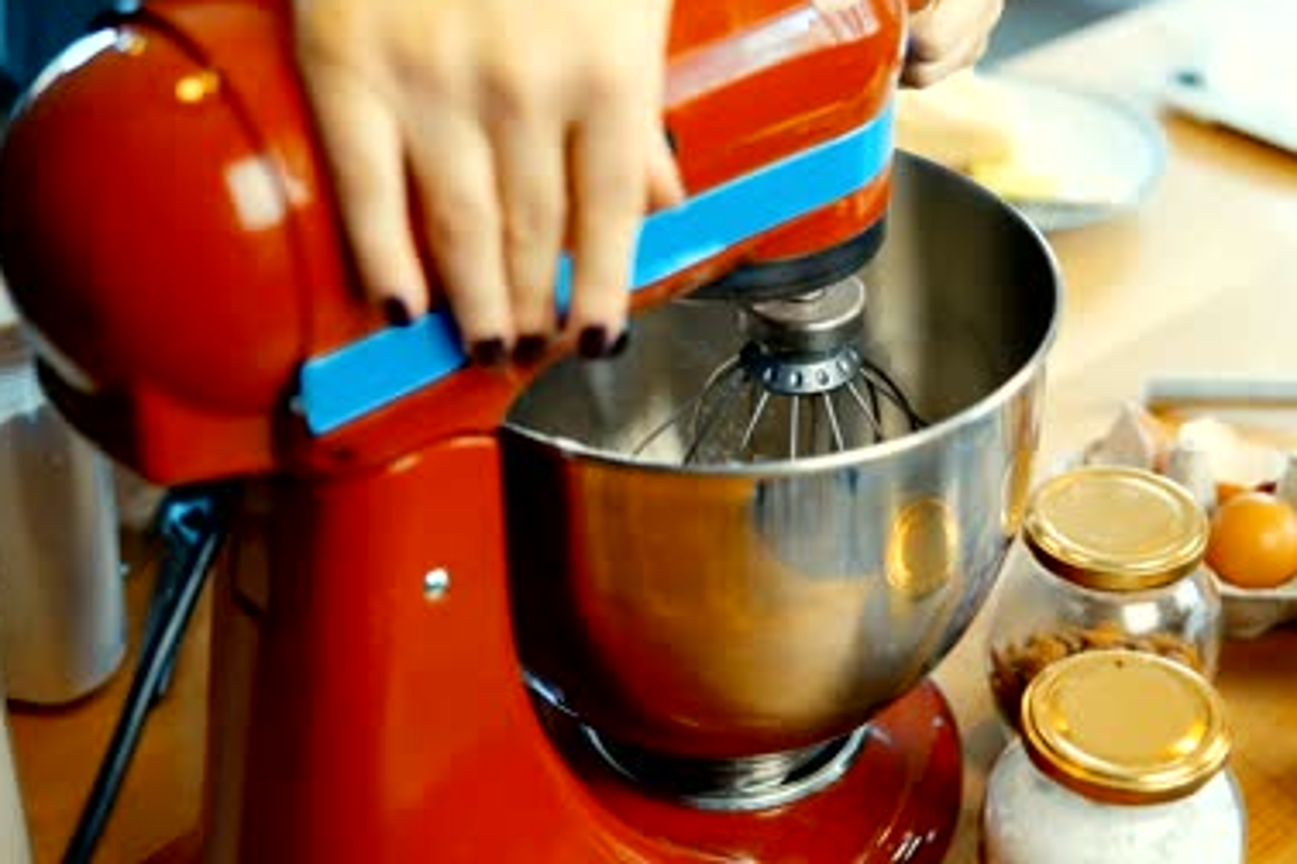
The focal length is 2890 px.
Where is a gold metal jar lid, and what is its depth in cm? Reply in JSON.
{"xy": [1126, 728], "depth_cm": 97.5}
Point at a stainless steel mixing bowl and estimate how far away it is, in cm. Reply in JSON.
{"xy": [782, 535], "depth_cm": 92.8}
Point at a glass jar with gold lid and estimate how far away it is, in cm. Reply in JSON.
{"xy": [1102, 580], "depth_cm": 103.8}
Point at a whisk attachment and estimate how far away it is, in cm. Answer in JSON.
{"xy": [792, 387], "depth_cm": 101.1}
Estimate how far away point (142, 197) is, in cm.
80.9
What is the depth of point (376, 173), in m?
0.817
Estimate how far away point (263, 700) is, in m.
0.924
